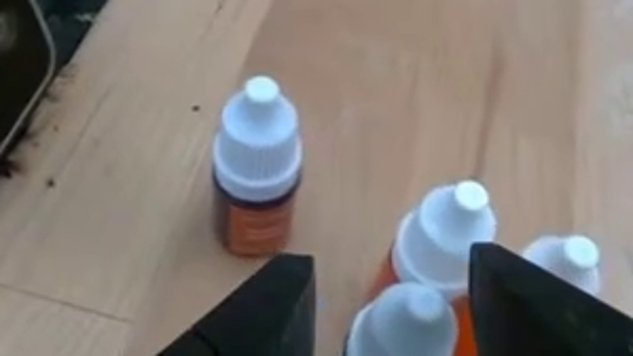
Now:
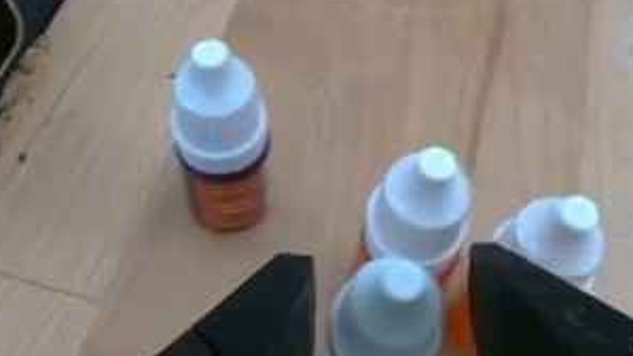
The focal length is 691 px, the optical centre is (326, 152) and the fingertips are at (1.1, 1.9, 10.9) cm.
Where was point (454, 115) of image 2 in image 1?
[457, 154]
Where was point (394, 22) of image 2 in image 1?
[400, 65]
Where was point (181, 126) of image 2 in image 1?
[224, 155]
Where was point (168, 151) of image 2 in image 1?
[194, 180]
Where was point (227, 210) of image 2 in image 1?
[256, 236]
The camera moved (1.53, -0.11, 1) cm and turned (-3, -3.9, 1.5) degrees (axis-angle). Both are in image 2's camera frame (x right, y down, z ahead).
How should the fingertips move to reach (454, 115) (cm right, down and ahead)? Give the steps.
Same point in image 1: (457, 154)
Lens distortion: small
Without the rotation = (457, 154) rotated by (3, 3.9, -1.5) degrees = (506, 113)
Shift in x = 506 − 454 = 52 px
Pixels from centre = 506 − 326 = 180 px
Depth = (focal length × move right − pixels from centre × move ahead) ÷ shift = (691 × 1.53 − 180 × 1) ÷ 52 = (1057.23 − 180) ÷ 52 = 877.23 ÷ 52 = 16.9 cm
Right of the camera = (x − centre x) × depth ÷ focal length = (454 − 326) × 16.9 ÷ 691 = 3.1 cm
Down from the camera = (y − centre y) × depth ÷ focal length = (115 − 152) × 16.9 ÷ 691 = -0.9 cm
From the fingertips = (right, down, depth) − fingertips = (3.1, -0.9, 16.9) − (1.1, 1.9, 10.9) = (2.0, -2.8, 6.0) cm
Between the fingers? no
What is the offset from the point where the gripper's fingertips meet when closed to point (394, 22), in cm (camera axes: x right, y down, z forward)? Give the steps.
Same point in image 1: (400, 65)
Lens distortion: small
Without the rotation = (400, 65) rotated by (3, 3.9, -1.5) degrees = (446, 24)
Shift in x = 446 − 394 = 52 px
Pixels from centre = 446 − 326 = 120 px
Depth = (focal length × move right − pixels from centre × move ahead) ÷ shift = (691 × 1.53 − 120 × 1) ÷ 52 = (1057.23 − 120) ÷ 52 = 937.23 ÷ 52 = 18.0 cm
Right of the camera = (x − centre x) × depth ÷ focal length = (394 − 326) × 18.0 ÷ 691 = 1.8 cm
Down from the camera = (y − centre y) × depth ÷ focal length = (22 − 152) × 18.0 ÷ 691 = -3.4 cm
From the fingertips = (right, down, depth) − fingertips = (1.8, -3.4, 18.0) − (1.1, 1.9, 10.9) = (0.7, -5.3, 7.1) cm
Between the fingers? no
